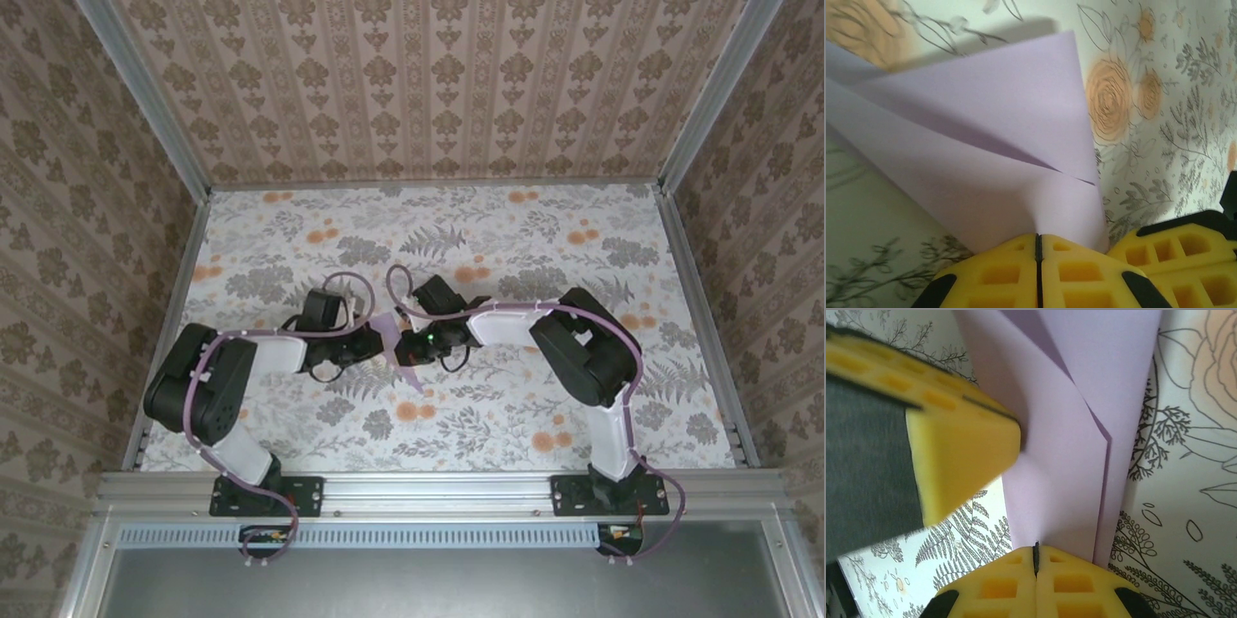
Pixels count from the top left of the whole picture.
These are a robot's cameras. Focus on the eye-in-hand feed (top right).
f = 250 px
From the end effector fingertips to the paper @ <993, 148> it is 4.2 centimeters.
